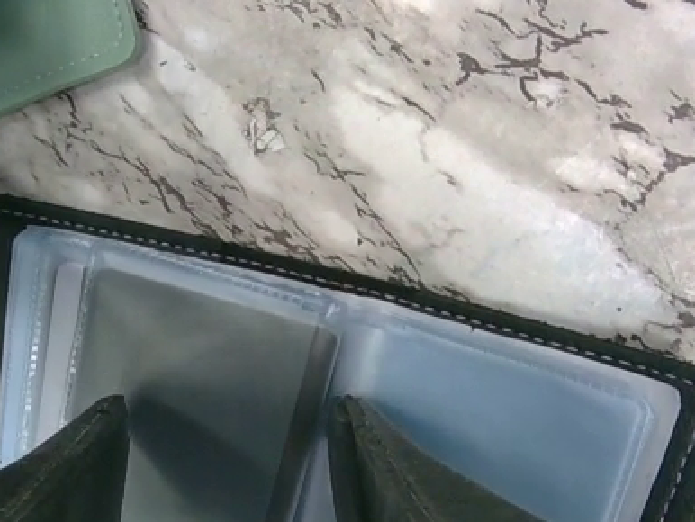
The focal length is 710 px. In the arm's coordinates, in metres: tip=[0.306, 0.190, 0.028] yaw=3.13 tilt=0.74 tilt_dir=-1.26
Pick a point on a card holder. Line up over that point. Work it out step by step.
Card holder: pixel (231, 344)
Going straight down, the gripper lands at: (235, 411)
Offset right in the image ≈ 0.000 m
Offset up in the image ≈ 0.014 m
Image right, in the arm's axes = (cos(yaw), sin(yaw)) = (cos(3.13), sin(3.13)) = (-1.000, 0.012)
Image up, in the arm's axes = (-sin(yaw), cos(yaw)) = (-0.012, -1.000)
Move = offset right × image right + offset up × image up = 0.000 × (-1.000, 0.012) + 0.014 × (-0.012, -1.000) = (0.000, -0.014) m
Target = tip + move = (0.306, 0.190) + (0.000, -0.014) = (0.306, 0.176) m
Distance to move = √(0.000² + (-0.014)²) = 0.014 m
Lined up to begin with (within 0.02 m)? 0.014 < 0.02, so yes
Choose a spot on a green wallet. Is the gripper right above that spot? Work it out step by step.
Green wallet: pixel (60, 27)
Going straight down, the gripper lands at: (235, 411)
Offset right in the image ≈ -0.037 m
Offset up in the image ≈ 0.082 m
Image right, in the arm's axes = (cos(yaw), sin(yaw)) = (cos(3.13), sin(3.13)) = (-1.000, 0.012)
Image up, in the arm's axes = (-sin(yaw), cos(yaw)) = (-0.012, -1.000)
Move = offset right × image right + offset up × image up = -0.037 × (-1.000, 0.012) + 0.082 × (-0.012, -1.000) = (0.036, -0.082) m
Target = tip + move = (0.306, 0.190) + (0.036, -0.082) = (0.342, 0.108) m
Distance to move = √(0.036² + (-0.082)²) = 0.090 m
Lined up (within 0.02 m)? 0.090 ≥ 0.02, so no
